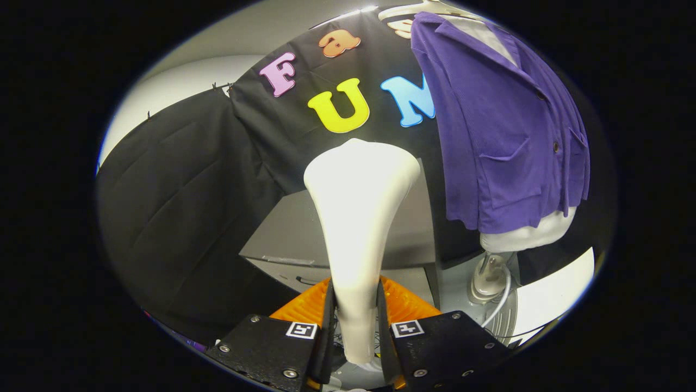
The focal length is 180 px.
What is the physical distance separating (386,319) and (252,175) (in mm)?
1170

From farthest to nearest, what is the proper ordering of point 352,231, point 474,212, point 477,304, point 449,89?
point 477,304
point 474,212
point 449,89
point 352,231

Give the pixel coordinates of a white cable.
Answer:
[500,305]

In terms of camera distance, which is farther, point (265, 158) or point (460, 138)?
point (265, 158)

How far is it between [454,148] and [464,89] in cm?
14.4

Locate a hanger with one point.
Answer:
[413,11]

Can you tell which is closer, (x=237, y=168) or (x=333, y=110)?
(x=333, y=110)

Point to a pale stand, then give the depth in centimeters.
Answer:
(488, 277), 69.2 centimeters

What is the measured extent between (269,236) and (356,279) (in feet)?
1.477

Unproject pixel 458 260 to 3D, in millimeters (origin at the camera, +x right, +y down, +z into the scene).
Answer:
(736, 461, 1036)

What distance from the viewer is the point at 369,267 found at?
4.63 inches

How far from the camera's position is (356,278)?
114 mm

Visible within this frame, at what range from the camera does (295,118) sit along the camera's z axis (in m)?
0.868

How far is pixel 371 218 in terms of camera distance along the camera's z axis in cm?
12.1

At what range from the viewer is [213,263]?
0.722m

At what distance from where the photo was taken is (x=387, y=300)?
97 mm

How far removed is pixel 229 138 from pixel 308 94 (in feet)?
1.903

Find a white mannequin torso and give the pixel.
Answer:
(530, 234)

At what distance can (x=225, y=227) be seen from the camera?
2.770ft

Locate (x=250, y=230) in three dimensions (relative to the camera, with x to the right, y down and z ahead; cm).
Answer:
(-64.8, 19.4, 97.9)

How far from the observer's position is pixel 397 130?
0.791 m
